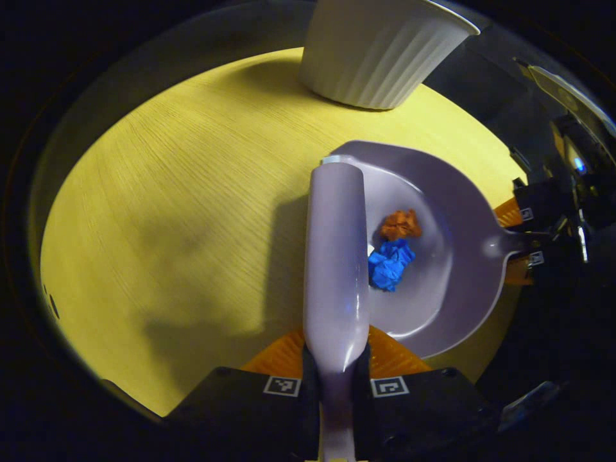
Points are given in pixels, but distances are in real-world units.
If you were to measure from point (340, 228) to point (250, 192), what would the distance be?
8.9cm

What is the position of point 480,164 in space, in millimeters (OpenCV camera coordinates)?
(218, -101, 182)

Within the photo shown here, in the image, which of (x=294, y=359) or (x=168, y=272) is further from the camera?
(x=168, y=272)

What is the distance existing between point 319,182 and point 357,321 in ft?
0.335

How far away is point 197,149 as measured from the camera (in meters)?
0.172

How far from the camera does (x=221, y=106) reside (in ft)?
0.631

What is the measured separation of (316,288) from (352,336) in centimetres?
3.7

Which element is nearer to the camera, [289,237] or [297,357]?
[297,357]

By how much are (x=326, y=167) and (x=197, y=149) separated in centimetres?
13.7

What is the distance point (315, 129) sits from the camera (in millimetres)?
191

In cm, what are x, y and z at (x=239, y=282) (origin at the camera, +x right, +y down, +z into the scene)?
(-5.4, 4.4, 14.7)

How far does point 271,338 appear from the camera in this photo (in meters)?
0.137

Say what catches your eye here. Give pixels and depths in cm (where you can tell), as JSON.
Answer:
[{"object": "lilac broom", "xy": [336, 256], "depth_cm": 11.4}, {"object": "yellow wooden desktop", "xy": [180, 211], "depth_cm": 15.3}, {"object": "blue wad", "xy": [391, 264]}, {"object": "dustpan", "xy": [456, 218]}, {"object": "white ribbed garbage bin", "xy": [375, 47]}]

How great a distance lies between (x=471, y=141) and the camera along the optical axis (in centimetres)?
19.7

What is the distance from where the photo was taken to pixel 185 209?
0.506 ft

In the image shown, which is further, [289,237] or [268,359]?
[289,237]

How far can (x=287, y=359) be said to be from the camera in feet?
0.301

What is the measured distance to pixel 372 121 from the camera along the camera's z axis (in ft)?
0.666
